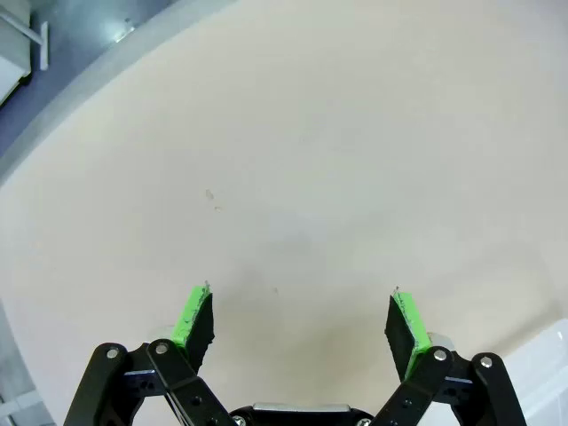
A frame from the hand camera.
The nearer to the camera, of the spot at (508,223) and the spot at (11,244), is the spot at (508,223).
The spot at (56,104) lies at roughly 142.6 centimetres from the camera.
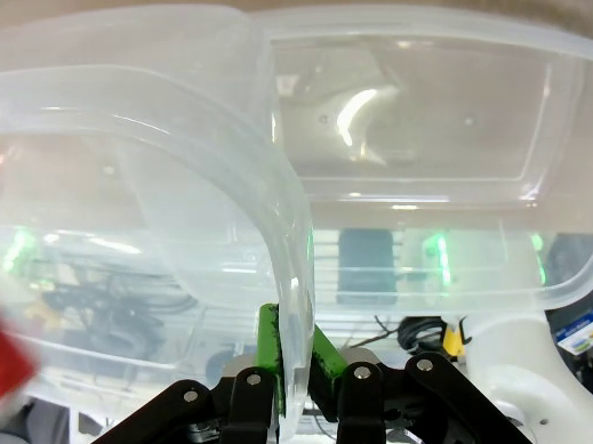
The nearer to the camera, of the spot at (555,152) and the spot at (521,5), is the spot at (521,5).
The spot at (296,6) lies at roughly 24.1 centimetres from the camera.
